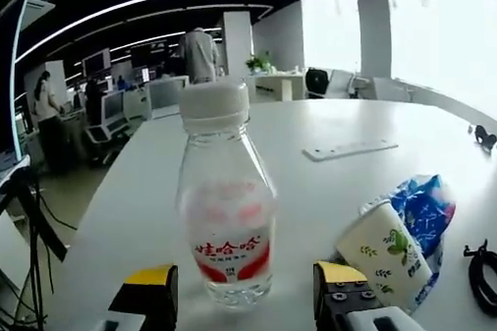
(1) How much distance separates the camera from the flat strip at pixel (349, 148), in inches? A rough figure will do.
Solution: ~17 in.
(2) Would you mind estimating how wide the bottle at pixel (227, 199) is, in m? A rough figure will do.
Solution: ~0.05 m.
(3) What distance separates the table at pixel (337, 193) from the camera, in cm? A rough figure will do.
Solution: ~30 cm.
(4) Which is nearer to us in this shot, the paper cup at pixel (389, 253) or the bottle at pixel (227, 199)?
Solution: The bottle.
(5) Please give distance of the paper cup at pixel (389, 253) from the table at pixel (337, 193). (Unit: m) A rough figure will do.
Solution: ~0.18 m.
